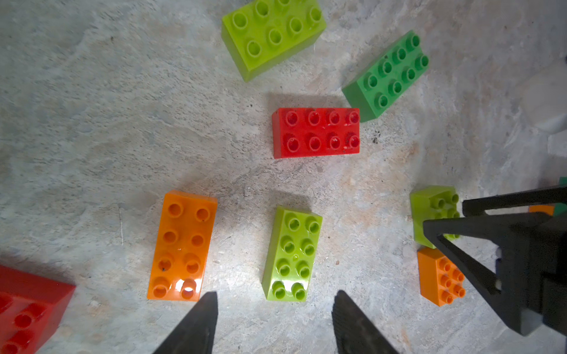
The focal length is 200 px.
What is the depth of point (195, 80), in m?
0.132
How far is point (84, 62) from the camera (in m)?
0.116
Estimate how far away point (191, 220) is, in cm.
12.2
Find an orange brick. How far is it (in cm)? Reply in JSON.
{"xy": [190, 210], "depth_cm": 12.1}
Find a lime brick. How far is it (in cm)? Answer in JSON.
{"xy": [270, 28], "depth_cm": 12.3}
